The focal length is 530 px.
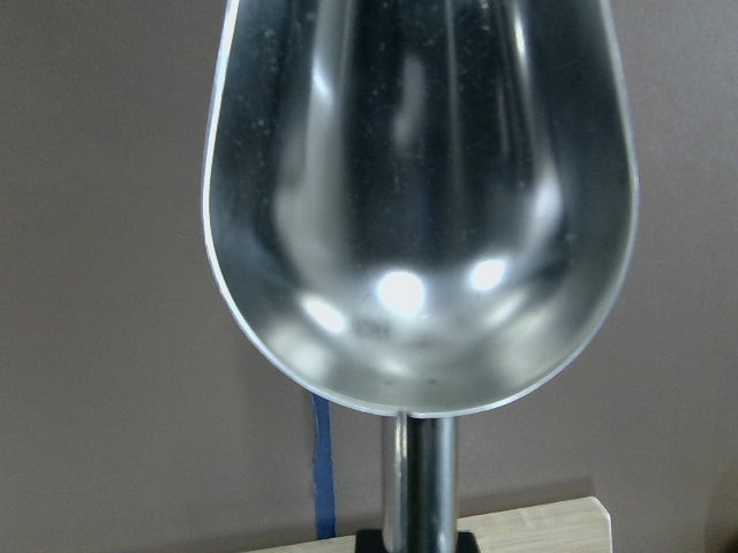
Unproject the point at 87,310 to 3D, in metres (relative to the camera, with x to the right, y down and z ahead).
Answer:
(-0.126, 0.016, 0.237)

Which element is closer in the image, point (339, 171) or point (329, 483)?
point (339, 171)

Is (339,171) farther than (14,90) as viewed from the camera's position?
No

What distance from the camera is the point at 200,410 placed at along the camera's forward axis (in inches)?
9.85

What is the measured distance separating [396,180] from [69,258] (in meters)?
0.164

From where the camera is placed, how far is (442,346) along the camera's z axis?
0.138 meters

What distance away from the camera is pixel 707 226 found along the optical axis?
0.249 m

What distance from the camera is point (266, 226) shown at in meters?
0.140

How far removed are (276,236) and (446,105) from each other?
0.190ft

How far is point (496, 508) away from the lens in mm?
271

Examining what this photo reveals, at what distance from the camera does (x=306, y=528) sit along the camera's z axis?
266 millimetres

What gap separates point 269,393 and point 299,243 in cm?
13.0

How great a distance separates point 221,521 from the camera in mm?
262

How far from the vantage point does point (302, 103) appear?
0.467 feet

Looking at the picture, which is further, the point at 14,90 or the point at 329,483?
the point at 329,483

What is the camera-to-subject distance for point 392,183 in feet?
0.475

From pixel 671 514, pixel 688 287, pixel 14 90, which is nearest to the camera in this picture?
pixel 14 90

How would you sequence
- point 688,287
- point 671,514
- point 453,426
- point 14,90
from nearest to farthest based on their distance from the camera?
point 453,426 → point 14,90 → point 688,287 → point 671,514

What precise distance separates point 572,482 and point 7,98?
1.027 ft

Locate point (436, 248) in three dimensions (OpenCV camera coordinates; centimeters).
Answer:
(1.8, -0.7, 14.5)

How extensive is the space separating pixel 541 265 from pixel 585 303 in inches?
0.59

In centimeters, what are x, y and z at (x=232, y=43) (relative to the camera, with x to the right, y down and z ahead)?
(-3.5, -5.8, 13.4)

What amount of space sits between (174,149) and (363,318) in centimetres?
13.5
